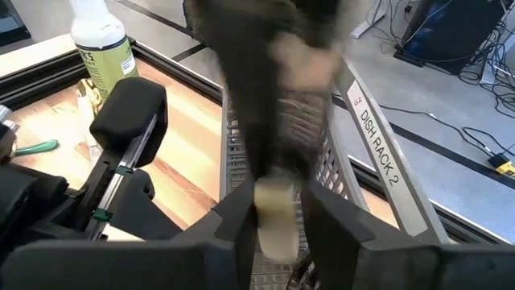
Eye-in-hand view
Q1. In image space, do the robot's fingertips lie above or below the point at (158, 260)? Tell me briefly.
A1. The robot's fingertips appear above the point at (158, 260) in the image.

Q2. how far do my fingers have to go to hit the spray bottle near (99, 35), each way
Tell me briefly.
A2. It needs 22.1 centimetres left, 6.7 centimetres up and 28.0 centimetres forward.

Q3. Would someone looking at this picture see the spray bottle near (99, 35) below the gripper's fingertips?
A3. No.

